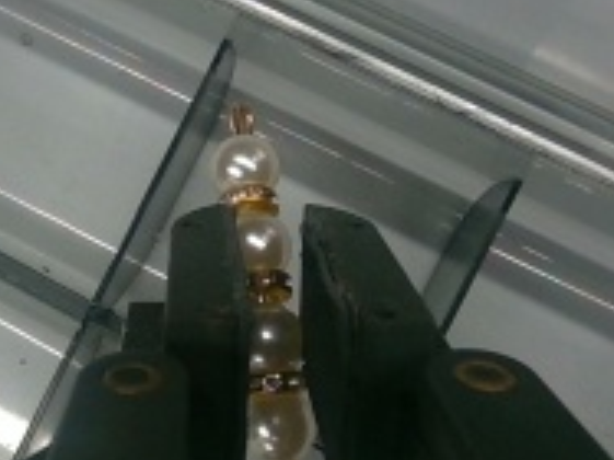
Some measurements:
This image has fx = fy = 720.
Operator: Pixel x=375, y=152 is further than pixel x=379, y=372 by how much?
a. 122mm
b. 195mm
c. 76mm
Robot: c
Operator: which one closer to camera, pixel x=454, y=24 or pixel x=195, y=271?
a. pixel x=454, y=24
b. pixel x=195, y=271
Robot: b
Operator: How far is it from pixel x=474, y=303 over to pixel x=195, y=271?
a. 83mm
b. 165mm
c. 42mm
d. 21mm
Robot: a
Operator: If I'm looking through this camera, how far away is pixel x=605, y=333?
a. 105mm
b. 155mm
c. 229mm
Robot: b
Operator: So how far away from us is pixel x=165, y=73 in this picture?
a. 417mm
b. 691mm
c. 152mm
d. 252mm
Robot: c
